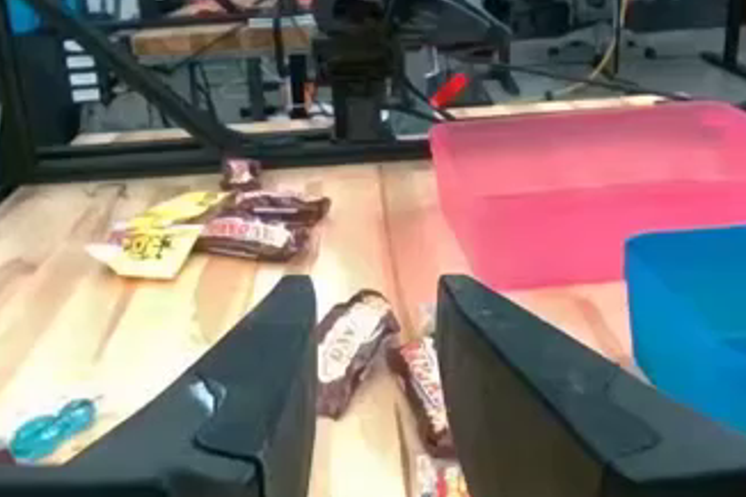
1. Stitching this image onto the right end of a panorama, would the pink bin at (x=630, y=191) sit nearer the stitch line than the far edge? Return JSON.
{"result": "no"}
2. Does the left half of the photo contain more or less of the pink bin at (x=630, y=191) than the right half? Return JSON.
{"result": "less"}
